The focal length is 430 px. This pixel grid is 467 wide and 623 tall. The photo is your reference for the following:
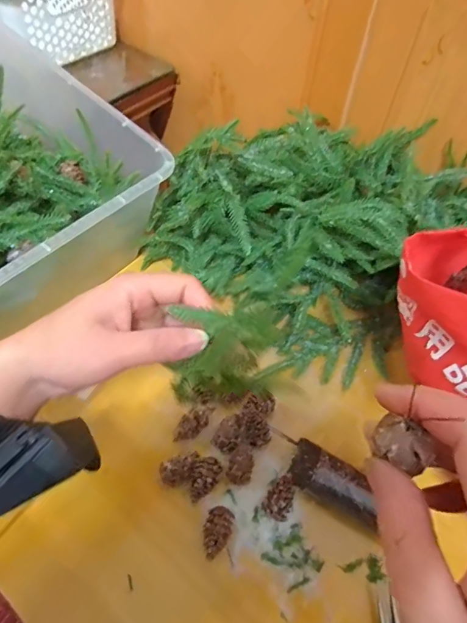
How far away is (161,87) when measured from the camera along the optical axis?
71.4 centimetres

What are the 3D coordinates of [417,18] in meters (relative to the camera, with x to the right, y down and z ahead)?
(0.198, -0.315, 0.460)

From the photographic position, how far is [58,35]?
2.133 ft

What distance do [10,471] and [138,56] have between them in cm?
71.6

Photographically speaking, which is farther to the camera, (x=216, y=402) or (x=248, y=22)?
(x=248, y=22)

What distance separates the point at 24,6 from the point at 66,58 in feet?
0.325

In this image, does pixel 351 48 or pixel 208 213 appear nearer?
pixel 208 213

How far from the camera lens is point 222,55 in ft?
2.111

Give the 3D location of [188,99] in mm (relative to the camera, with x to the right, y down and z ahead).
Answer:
(-79, -370, 747)

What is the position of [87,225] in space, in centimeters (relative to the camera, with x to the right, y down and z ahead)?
(-11.9, -7.0, 34.8)

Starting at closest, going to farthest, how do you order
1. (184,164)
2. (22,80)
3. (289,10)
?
(184,164)
(22,80)
(289,10)

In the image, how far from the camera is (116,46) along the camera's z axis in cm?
74.1

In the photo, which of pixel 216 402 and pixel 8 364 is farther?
pixel 216 402

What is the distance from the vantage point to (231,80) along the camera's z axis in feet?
2.156

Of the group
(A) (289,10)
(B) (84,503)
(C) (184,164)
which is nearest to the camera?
(B) (84,503)

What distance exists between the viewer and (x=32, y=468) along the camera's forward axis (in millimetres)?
254

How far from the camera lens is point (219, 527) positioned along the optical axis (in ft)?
1.078

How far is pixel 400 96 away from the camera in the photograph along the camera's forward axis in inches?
20.11

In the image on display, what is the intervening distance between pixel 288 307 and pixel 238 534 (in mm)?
225

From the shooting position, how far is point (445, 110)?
492 millimetres

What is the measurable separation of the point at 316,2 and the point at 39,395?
0.539 meters

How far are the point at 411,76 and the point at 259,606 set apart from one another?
55.0 cm

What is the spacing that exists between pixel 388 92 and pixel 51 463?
21.04 inches
